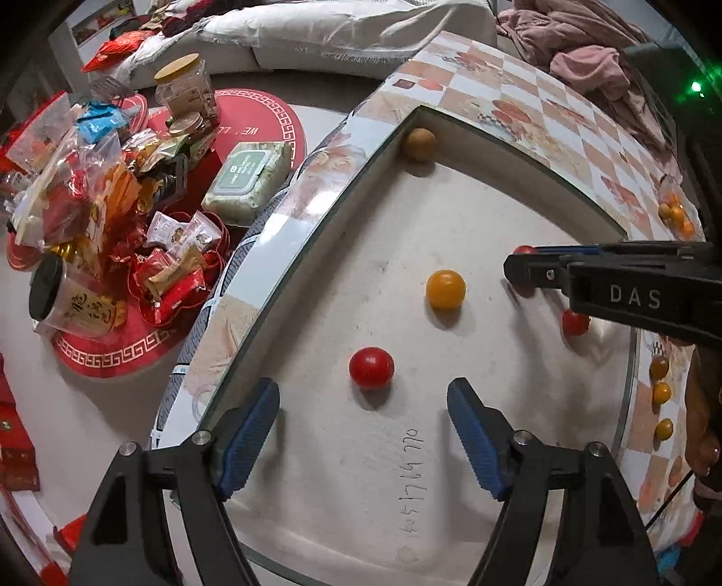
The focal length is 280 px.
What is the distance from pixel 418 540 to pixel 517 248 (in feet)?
0.602

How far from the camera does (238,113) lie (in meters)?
0.479

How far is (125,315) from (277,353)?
0.392 metres

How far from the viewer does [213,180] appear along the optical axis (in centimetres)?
36.8

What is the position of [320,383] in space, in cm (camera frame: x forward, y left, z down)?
(13.3, 2.1, 3.8)

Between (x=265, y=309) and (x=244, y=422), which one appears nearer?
(x=244, y=422)

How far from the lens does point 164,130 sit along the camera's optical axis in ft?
1.512

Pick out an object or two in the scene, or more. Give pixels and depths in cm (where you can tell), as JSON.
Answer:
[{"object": "yellow tomato", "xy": [446, 289], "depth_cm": 13.4}, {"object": "white tray", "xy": [519, 189], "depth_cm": 18.6}, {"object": "red tomato", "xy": [371, 368], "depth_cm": 11.9}, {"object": "pink cloth", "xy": [587, 59]}, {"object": "brown fruit", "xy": [420, 144], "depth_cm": 17.0}]

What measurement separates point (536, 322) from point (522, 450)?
0.110m

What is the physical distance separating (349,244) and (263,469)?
133mm

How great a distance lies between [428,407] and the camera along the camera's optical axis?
0.131 metres

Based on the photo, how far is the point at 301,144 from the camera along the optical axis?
443mm

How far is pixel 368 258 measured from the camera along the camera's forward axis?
15.7 centimetres

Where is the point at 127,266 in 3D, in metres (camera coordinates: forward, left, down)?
(0.302, 0.353, -0.062)

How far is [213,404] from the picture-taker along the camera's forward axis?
0.321 feet

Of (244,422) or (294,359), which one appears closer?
(244,422)

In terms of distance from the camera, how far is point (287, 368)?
0.135m

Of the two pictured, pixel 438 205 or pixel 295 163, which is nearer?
pixel 438 205
